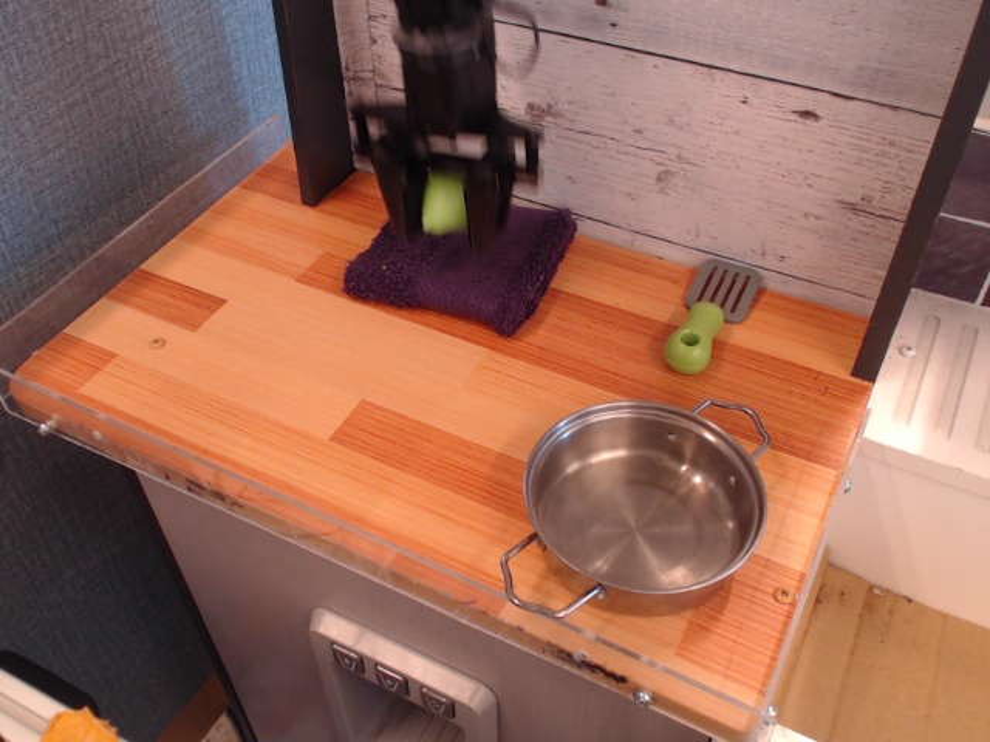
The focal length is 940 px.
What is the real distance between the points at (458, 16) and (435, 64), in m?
0.024
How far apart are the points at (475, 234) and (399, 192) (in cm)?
4.4
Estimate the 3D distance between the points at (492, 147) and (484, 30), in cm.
5.4
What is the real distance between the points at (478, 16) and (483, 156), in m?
0.065
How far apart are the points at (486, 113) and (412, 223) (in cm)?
7.3
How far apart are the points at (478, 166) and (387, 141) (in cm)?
5.0
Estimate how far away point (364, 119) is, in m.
0.472
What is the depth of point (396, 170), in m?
0.469
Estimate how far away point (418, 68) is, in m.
0.430
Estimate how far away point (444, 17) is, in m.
0.410
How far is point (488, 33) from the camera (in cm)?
44.6
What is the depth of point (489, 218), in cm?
46.5
